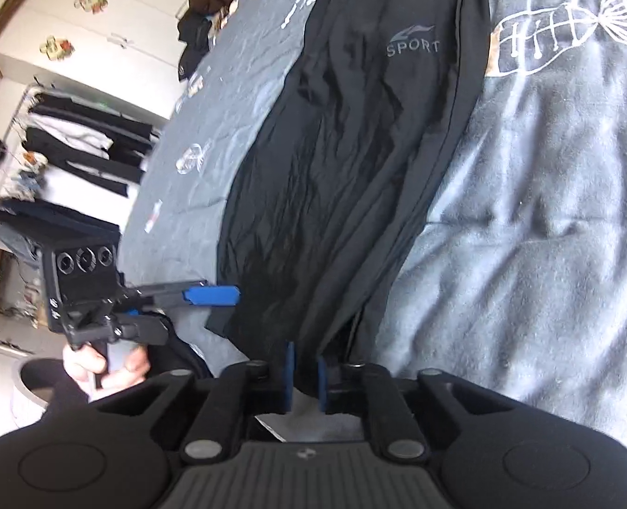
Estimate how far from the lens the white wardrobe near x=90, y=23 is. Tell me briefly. From the viewpoint of this photo, the white wardrobe near x=90, y=23 is 159.1 cm away.
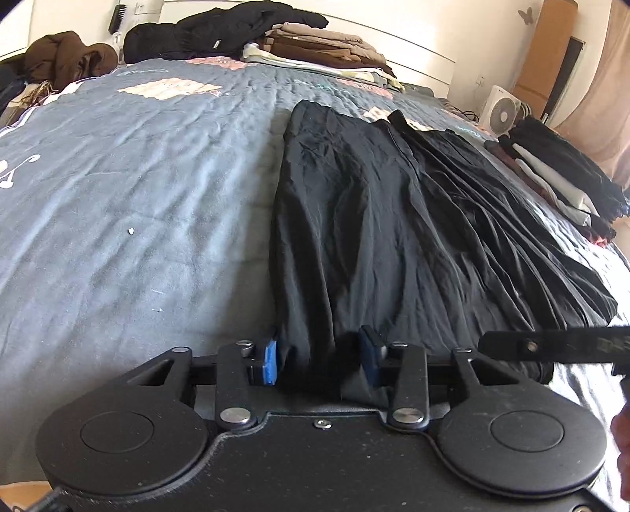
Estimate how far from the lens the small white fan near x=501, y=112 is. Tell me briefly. From the viewpoint of this photo, the small white fan near x=501, y=112 is 137.6 cm away.
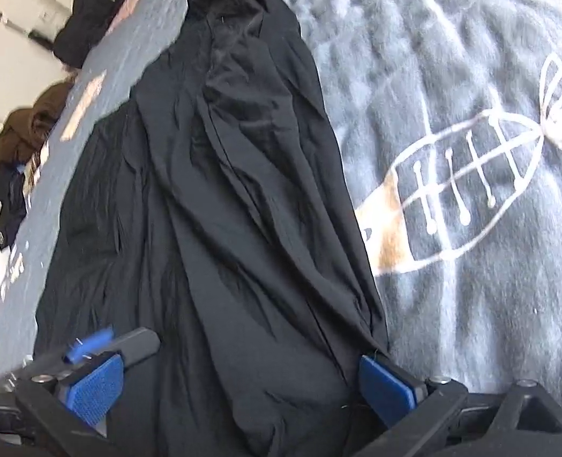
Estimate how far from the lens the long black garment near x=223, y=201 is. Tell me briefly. From the viewpoint of this photo, the long black garment near x=223, y=201 is 23.7 cm away.
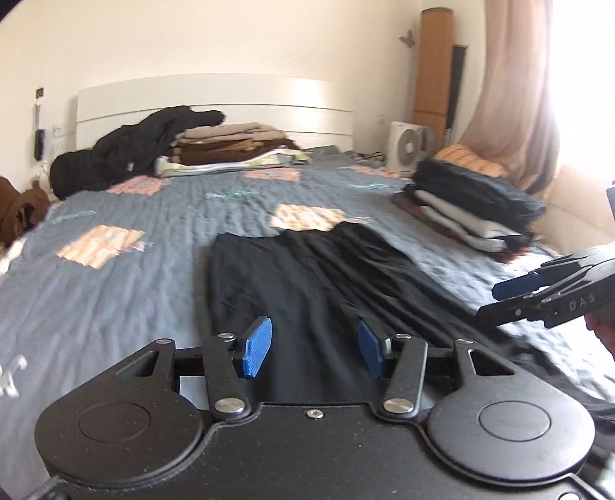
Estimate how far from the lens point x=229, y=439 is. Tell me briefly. From the viewpoint of this photo, point x=229, y=439 is 4.9 cm away.
